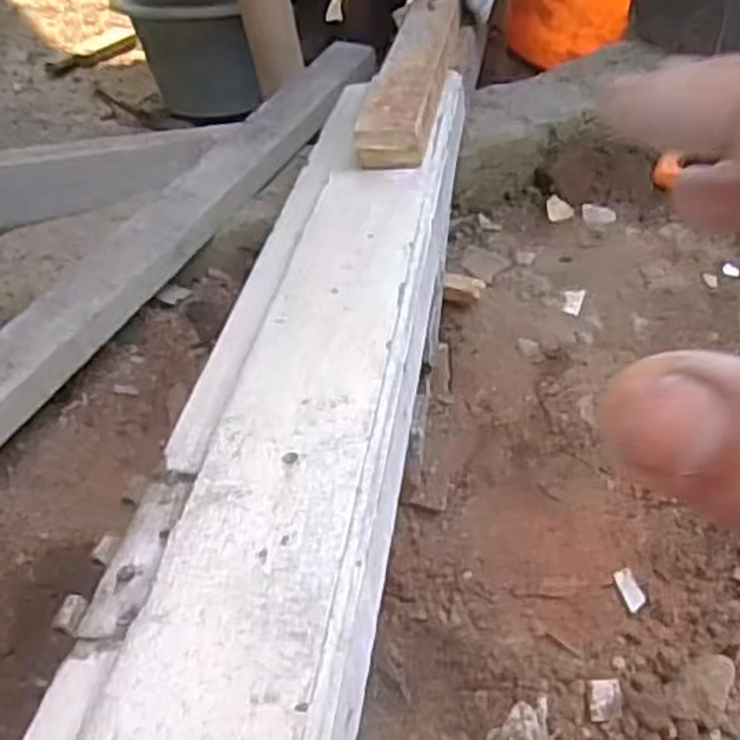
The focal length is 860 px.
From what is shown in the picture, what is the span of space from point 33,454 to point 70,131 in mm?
688

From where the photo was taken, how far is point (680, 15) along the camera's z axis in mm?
1079

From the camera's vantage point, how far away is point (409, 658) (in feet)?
2.269

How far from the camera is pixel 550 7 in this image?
1.320m

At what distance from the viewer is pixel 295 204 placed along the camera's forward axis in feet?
2.415

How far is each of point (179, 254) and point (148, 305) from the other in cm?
5.8

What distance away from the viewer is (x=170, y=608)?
409mm

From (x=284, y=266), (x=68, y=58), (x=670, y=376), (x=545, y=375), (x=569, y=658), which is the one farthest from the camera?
(x=68, y=58)

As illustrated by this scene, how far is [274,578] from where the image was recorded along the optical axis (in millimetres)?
414

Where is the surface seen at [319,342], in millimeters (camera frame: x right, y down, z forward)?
(-33, -18, 560)

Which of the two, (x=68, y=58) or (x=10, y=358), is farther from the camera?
(x=68, y=58)

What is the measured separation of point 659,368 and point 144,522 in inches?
15.32

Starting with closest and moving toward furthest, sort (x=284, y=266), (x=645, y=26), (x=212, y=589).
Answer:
(x=212, y=589) → (x=284, y=266) → (x=645, y=26)

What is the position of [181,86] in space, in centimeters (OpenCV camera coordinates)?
(-27.5, -41.5, 126.1)

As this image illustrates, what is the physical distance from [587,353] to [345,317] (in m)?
0.383

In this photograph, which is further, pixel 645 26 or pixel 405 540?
pixel 645 26

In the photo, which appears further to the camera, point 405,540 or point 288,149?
point 288,149

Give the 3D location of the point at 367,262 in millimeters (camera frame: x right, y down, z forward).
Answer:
(-2, -79, 629)

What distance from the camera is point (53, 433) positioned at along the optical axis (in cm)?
71.9

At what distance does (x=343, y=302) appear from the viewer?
59.3 cm

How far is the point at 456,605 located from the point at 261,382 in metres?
0.310

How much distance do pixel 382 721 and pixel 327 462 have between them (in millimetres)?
287

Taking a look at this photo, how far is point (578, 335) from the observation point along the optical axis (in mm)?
884
